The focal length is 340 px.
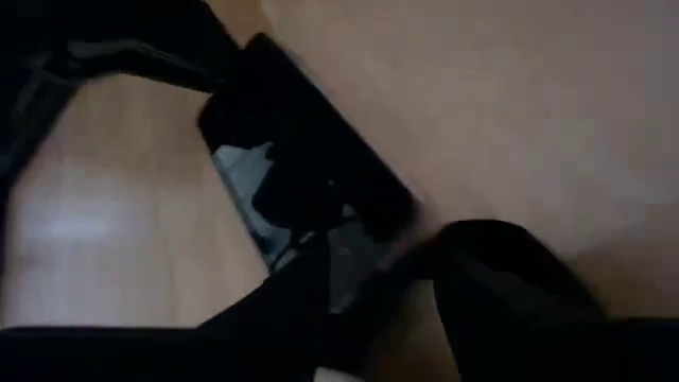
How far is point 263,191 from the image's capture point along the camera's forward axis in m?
0.17

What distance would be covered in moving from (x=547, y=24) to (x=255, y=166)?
13.6 cm

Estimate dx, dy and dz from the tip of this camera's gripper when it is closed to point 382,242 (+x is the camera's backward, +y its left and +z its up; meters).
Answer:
(-0.022, -0.005, 0.001)

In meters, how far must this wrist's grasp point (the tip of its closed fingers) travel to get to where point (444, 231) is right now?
0.03

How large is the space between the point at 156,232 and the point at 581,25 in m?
0.26

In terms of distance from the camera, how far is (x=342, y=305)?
0.440 ft

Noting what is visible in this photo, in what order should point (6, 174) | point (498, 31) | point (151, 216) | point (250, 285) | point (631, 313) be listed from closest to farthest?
point (631, 313)
point (498, 31)
point (250, 285)
point (151, 216)
point (6, 174)

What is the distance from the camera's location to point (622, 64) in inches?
4.05

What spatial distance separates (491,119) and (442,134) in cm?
1.8

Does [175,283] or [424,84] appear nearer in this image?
[424,84]

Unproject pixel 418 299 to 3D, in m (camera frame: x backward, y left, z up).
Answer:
(-0.121, -0.027, -0.037)

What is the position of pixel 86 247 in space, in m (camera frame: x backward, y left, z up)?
(-0.305, 0.230, -0.048)

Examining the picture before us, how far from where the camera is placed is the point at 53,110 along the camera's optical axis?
43.9 cm

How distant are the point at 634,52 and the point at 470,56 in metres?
0.05

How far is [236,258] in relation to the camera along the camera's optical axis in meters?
0.18

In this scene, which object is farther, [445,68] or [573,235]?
[445,68]

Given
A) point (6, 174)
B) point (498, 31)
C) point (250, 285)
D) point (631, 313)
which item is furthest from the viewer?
point (6, 174)

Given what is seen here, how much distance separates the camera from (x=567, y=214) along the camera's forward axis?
102 millimetres

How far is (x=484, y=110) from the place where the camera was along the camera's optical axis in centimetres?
12.4

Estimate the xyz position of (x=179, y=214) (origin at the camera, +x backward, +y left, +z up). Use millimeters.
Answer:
(-227, 108, -13)

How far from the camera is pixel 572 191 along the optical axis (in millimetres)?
103

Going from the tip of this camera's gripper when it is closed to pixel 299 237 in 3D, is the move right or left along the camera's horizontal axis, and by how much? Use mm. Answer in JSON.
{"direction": "left", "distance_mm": 29}

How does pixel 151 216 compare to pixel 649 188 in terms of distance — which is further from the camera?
pixel 151 216

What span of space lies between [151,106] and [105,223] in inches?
4.24

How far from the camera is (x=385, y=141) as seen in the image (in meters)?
0.15

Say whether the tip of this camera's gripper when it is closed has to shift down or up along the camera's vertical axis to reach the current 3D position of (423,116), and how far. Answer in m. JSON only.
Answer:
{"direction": "up", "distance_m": 0.051}

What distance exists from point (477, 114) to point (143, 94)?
0.972ft
